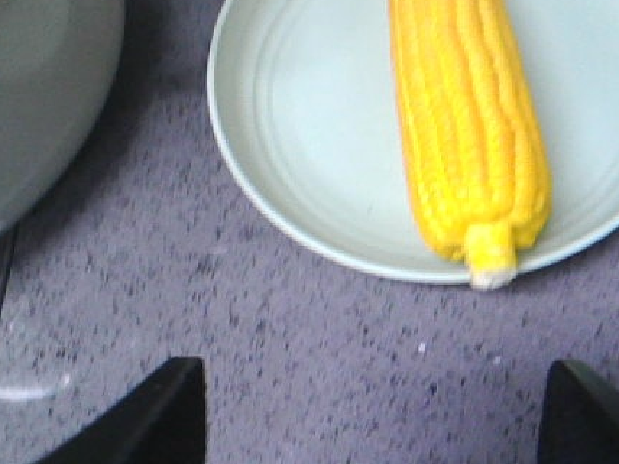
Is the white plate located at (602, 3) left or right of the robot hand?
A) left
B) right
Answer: B
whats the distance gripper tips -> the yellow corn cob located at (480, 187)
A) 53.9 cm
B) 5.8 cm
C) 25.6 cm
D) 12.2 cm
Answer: D
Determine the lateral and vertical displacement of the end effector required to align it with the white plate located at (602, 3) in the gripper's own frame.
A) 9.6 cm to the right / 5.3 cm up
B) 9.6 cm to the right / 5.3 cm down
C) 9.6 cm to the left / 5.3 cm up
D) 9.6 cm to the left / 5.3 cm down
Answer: A
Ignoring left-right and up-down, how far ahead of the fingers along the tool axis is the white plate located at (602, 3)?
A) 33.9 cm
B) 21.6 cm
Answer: B
